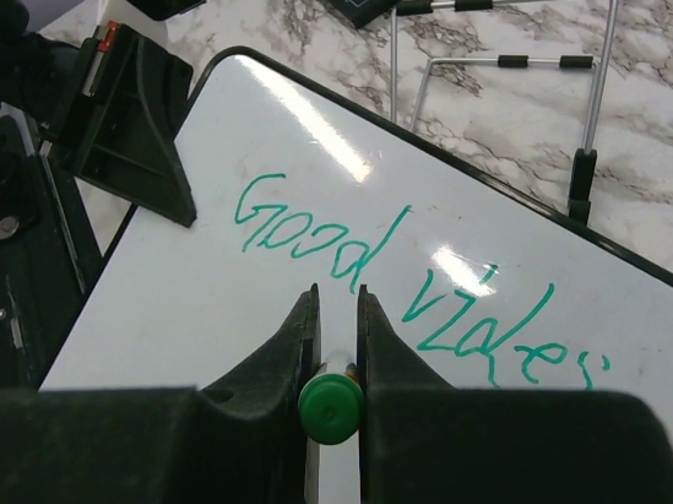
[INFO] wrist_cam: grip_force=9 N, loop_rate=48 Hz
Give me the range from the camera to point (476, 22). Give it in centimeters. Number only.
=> 46.2
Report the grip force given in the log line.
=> The grip force is 9 N.
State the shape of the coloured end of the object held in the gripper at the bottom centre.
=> The coloured end is round.
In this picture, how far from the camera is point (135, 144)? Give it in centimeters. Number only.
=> 31.7
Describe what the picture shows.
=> A black gripper holds a green-ended marker over a whiteboard with green handwriting on it, while another black gripper is at the upper left and a marbled surface lies behind.
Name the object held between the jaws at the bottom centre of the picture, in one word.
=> Marker
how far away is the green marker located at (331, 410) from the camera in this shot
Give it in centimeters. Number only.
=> 7.6
